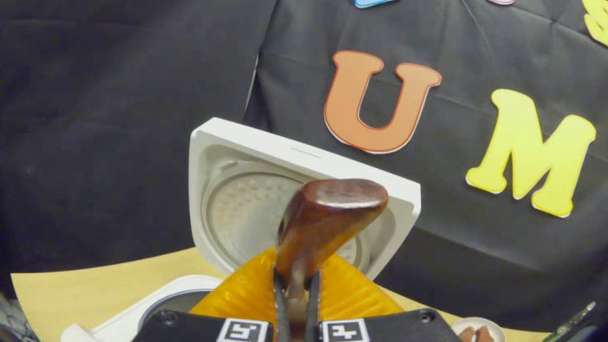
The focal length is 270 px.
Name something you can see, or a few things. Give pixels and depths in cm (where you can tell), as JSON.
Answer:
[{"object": "lid", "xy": [225, 172], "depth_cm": 24.4}, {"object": "small dish", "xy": [479, 339]}, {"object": "spoon", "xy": [331, 213], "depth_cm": 8.1}]

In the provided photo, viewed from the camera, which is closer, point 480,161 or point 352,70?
point 480,161

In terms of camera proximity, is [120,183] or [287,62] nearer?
[287,62]

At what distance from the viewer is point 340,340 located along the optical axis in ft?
0.206

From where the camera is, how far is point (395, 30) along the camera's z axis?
0.620m

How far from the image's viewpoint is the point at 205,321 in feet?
0.224

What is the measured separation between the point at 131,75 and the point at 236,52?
44.9cm

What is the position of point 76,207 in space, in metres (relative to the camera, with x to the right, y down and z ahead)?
(-0.894, 0.201, 0.745)

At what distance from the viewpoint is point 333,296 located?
0.098 m

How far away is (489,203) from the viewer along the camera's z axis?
56.3 centimetres

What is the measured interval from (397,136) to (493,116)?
0.938 feet

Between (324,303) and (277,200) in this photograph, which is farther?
(277,200)

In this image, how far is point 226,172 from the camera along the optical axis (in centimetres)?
24.3

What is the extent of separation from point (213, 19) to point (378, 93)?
607 millimetres

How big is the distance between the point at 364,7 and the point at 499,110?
1.697 feet

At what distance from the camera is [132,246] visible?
974 mm

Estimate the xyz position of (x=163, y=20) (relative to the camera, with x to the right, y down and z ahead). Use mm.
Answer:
(-518, -614, 717)

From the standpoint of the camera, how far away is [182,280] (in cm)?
32.0
